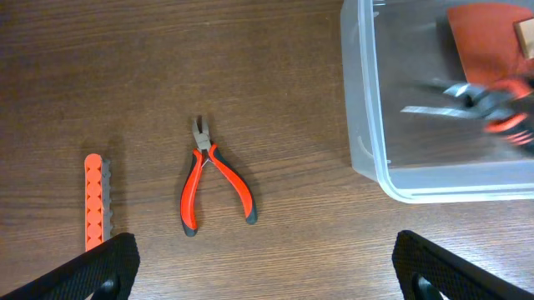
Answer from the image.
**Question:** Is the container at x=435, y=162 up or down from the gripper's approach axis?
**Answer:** Down

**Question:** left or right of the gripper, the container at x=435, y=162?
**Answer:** Right

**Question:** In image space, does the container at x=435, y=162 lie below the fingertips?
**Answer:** No

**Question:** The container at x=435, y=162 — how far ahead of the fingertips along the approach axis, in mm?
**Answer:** About 157 mm

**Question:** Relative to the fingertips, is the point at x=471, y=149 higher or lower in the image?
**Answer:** Higher

